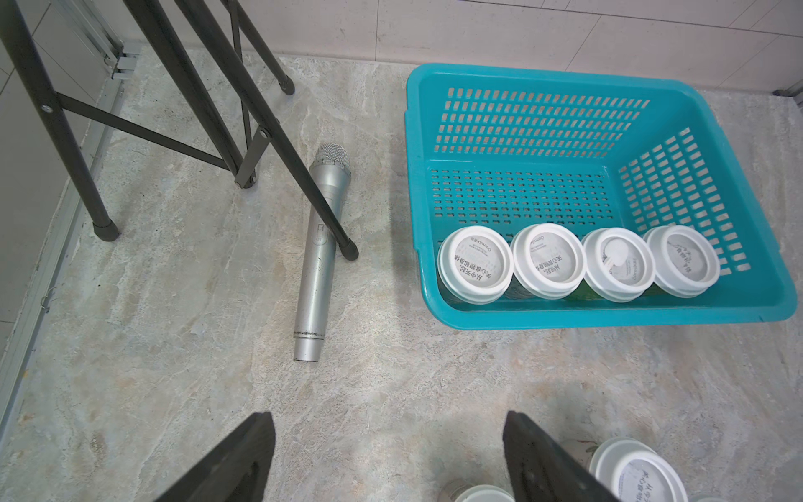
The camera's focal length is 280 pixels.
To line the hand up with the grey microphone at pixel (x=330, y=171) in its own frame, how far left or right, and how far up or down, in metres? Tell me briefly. You'd move 0.068 metres to the left and 0.029 metres up.
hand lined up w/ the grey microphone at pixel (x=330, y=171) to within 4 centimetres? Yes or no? No.
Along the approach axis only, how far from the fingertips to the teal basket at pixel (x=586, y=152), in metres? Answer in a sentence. Projected onto the approach axis, the distance from the fingertips to the teal basket at pixel (x=586, y=152) comes to 0.349 metres.
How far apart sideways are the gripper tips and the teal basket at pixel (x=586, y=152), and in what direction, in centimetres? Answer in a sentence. For the fingers to line up with the teal basket at pixel (x=586, y=152), the hand should shift 27.2 centimetres to the right.
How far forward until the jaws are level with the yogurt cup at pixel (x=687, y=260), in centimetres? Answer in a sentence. The approach-axis offset between the TCP and the yogurt cup at pixel (x=687, y=260) is 19.2 centimetres.
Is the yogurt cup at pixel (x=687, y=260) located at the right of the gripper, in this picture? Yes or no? Yes.
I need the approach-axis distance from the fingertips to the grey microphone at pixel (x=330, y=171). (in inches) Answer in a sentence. Along where the gripper points, the separation between its tips and the grey microphone at pixel (x=330, y=171) is 10.3 inches.
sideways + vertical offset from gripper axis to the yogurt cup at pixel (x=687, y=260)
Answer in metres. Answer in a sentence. Move the gripper 0.301 metres to the right and 0.040 metres down.
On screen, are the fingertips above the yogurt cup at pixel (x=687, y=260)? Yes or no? No.
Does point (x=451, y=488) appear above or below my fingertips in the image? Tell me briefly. In the image, point (x=451, y=488) is below the fingertips.
